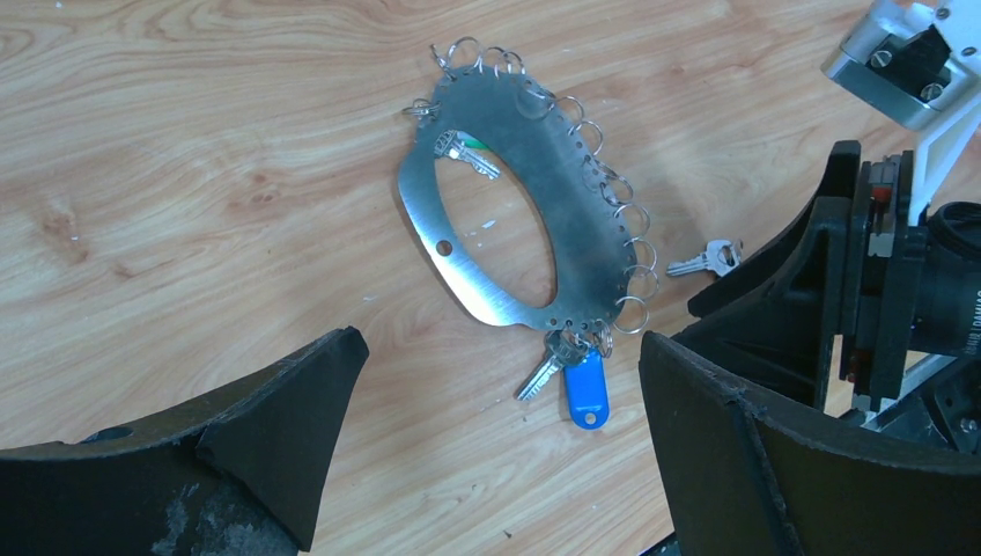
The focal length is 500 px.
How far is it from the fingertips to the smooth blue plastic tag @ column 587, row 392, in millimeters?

147 mm

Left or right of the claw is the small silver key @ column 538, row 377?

Right

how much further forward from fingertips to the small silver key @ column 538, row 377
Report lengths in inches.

2.2 in

